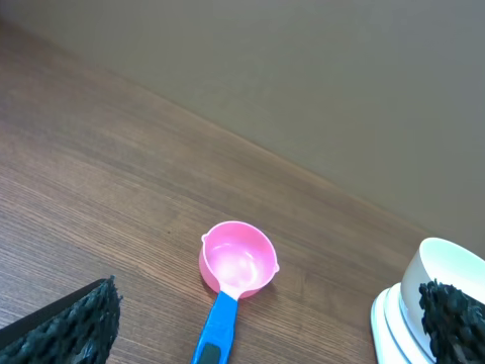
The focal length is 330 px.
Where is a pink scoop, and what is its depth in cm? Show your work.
Location: (238, 261)
Opposite edges: (210, 231), (261, 287)
Apparent size = √((261 - 210)² + (287 - 231)²) = 76 px
Real size ≈ 7.3 cm
Depth = focal length · real size / apparent size = 330 · 7.3 / 76 = 31.7 cm
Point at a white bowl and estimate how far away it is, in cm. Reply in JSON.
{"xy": [445, 263], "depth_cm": 38.7}
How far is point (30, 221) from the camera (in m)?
0.275
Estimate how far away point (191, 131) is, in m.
0.542
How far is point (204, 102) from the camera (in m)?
0.609
